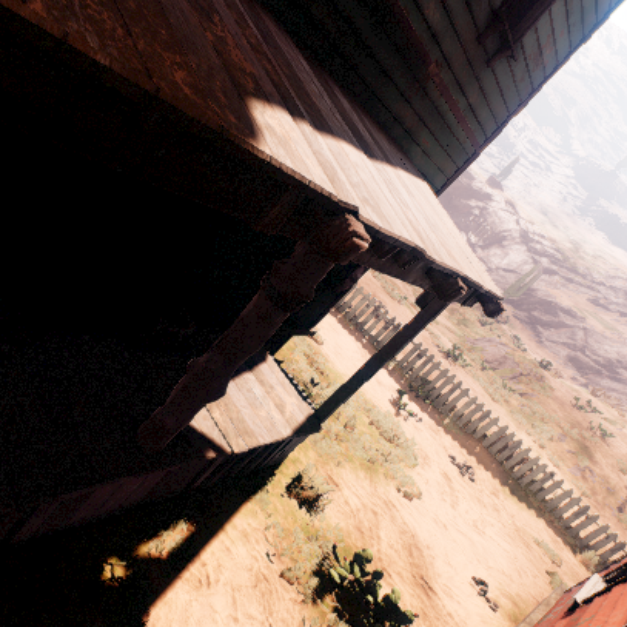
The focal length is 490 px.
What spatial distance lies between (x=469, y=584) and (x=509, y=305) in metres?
42.1

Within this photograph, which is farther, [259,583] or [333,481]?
[333,481]

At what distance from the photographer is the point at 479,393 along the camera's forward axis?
18.5m

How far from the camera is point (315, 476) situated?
736 cm

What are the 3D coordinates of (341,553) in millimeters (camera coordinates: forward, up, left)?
(6459, -3093, -316)

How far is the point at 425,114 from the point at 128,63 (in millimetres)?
5814

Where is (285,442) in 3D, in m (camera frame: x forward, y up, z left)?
(6.24, -1.63, 0.38)

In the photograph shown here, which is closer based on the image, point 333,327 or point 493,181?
point 333,327

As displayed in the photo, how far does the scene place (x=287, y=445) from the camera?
6.46 m

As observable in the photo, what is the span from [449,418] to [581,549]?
4.14m

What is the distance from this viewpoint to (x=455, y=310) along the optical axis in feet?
104

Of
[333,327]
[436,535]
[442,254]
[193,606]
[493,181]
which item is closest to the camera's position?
[442,254]

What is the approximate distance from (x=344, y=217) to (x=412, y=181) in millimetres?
3027

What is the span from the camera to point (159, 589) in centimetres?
424

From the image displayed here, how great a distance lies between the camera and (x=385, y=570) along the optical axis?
6.92 metres

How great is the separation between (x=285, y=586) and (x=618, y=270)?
6788 cm

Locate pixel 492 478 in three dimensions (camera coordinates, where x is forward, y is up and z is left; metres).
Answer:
(12.76, -4.04, -4.29)

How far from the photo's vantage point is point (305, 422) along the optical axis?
6.44 m

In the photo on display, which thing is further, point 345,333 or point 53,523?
point 345,333

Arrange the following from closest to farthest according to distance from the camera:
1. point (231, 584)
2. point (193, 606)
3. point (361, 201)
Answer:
1. point (361, 201)
2. point (193, 606)
3. point (231, 584)

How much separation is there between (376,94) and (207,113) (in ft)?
14.9

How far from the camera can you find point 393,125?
604cm

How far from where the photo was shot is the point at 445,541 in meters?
8.84
